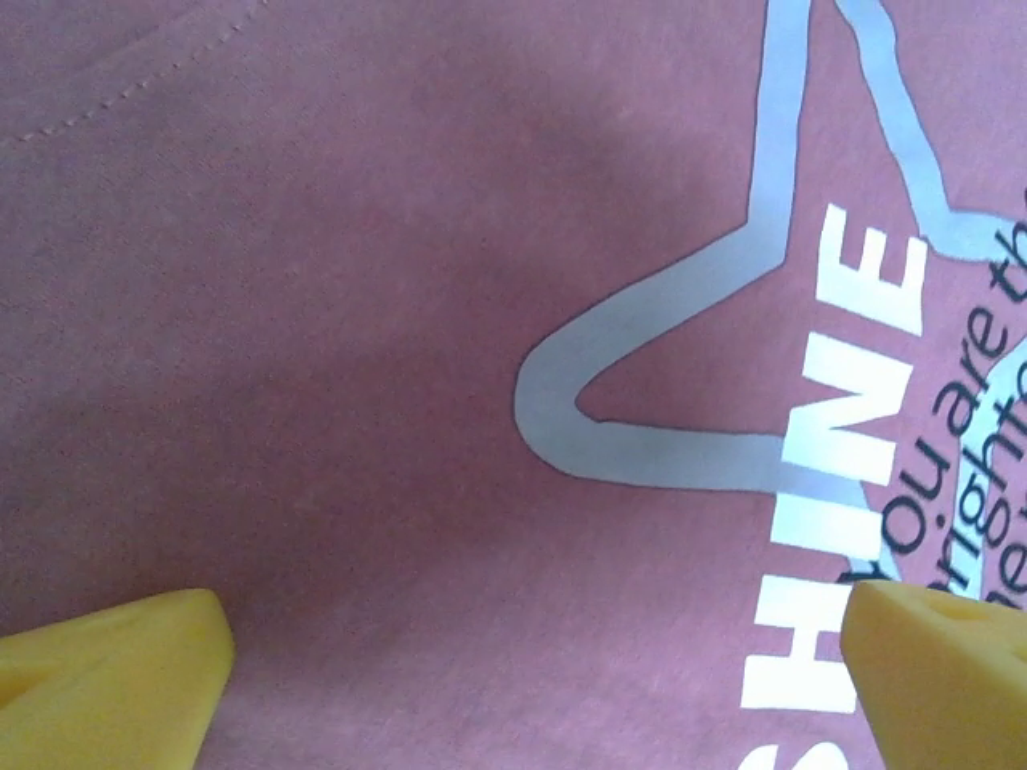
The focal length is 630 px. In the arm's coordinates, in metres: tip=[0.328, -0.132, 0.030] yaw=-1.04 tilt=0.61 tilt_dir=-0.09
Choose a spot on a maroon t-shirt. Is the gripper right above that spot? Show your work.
Maroon t-shirt: at (530, 345)
Where the gripper would land: (492, 584)
Gap right in the picture ≈ 0.007 m
Gap up in the picture ≈ 0.042 m
Picture right, in the arm's axes = (cos(yaw), sin(yaw)) = (cos(-1.04), sin(-1.04)) = (0.506, -0.862)
Picture up, in the arm's axes = (-sin(yaw), cos(yaw)) = (0.862, 0.506)
Move = gap right · picture right + gap up · picture up = 0.007 · (0.506, -0.862) + 0.042 · (0.862, 0.506) = (0.040, 0.015) m
New position = tip + move = (0.328, -0.132) + (0.040, 0.015) = (0.368, -0.117) m
Distance to move = √(0.040² + 0.015²) = 0.043 m
Lined up (within 0.02 m)? 0.043 ≥ 0.02, so no
